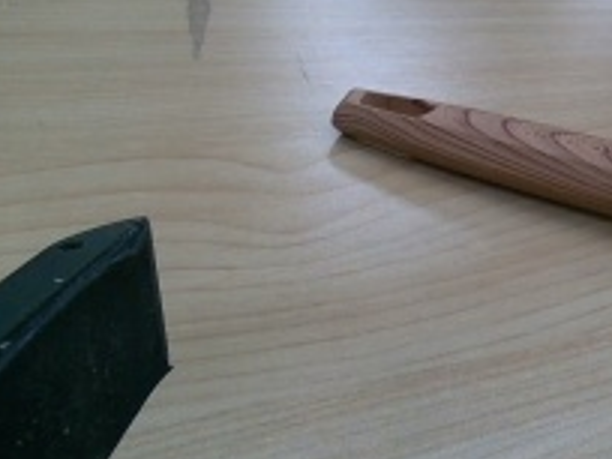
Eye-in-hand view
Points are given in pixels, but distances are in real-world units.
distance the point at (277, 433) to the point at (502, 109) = 135 mm
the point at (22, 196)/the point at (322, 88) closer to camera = the point at (22, 196)
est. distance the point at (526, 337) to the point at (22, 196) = 132 mm
